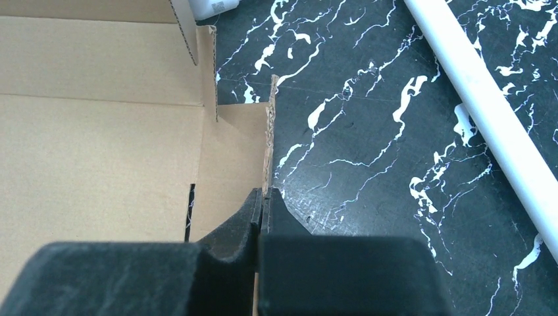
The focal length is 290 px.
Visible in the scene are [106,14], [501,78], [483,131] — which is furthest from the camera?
[501,78]

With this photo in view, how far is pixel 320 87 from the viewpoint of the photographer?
0.250 metres

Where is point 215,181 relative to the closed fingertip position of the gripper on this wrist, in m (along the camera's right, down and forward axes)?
(-0.042, -0.002, 0.072)

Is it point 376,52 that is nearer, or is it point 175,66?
point 175,66

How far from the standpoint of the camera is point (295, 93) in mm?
249

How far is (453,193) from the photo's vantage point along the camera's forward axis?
0.749 feet

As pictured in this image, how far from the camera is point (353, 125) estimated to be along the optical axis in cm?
24.2

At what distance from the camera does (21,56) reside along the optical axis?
0.730 ft

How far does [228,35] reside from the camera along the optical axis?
26.2 centimetres

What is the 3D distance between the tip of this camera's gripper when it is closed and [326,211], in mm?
91

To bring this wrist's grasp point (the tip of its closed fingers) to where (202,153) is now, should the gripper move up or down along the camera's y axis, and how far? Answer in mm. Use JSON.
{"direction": "up", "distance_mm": 23}

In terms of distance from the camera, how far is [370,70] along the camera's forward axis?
0.254m

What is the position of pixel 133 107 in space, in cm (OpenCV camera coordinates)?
(-12.1, -4.4, 23.5)

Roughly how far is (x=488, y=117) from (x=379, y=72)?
0.305 ft

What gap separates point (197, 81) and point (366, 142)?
14.7 centimetres

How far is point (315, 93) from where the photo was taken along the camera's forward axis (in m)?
0.248

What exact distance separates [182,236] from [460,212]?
8.55 inches

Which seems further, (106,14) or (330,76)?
(330,76)

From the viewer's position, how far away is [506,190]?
0.751 feet

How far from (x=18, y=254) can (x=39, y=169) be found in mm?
65

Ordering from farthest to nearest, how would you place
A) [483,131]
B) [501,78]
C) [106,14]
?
[501,78], [483,131], [106,14]

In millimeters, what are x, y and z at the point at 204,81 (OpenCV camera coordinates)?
(-60, -63, 227)

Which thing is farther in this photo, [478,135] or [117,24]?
[478,135]

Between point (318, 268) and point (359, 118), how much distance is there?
0.226 meters

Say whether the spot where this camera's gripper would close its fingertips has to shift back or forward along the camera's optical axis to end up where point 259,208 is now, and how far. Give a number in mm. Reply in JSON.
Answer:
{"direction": "back", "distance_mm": 38}

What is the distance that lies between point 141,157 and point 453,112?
26.4 cm

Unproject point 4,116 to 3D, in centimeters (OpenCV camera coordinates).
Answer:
(-22.9, -3.7, 23.5)
